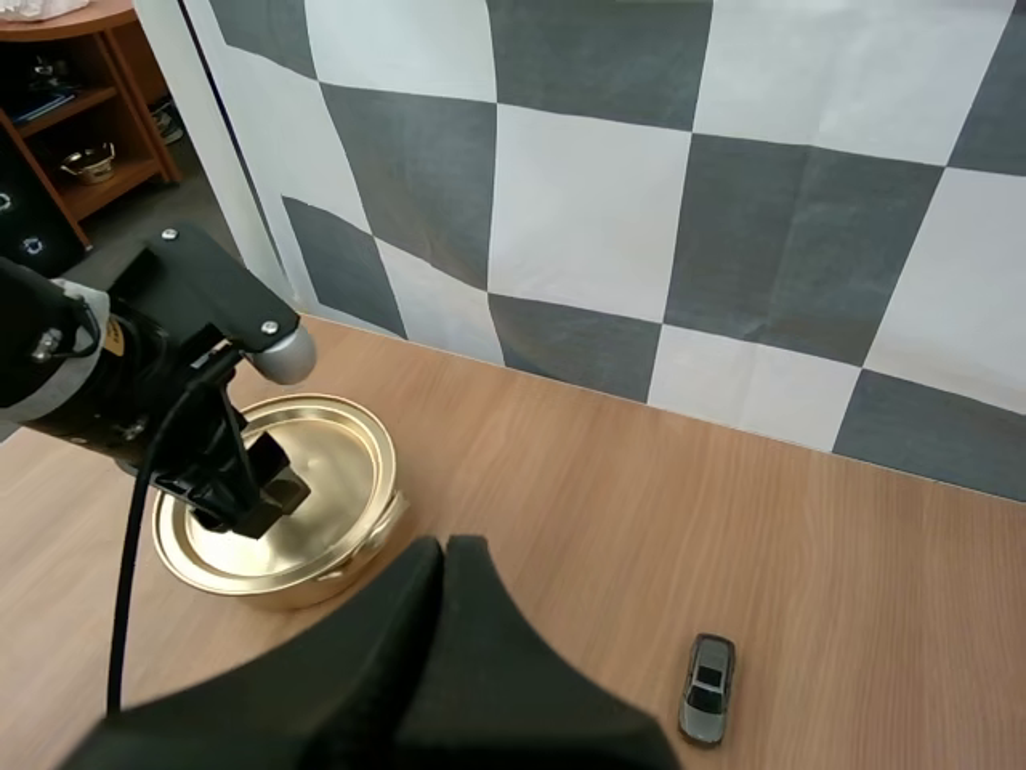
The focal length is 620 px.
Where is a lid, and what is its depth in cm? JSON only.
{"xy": [340, 449], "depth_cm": 47.1}
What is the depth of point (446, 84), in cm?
48.5
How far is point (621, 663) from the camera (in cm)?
40.8
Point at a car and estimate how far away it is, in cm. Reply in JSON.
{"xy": [710, 672], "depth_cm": 38.2}
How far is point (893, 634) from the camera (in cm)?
40.9
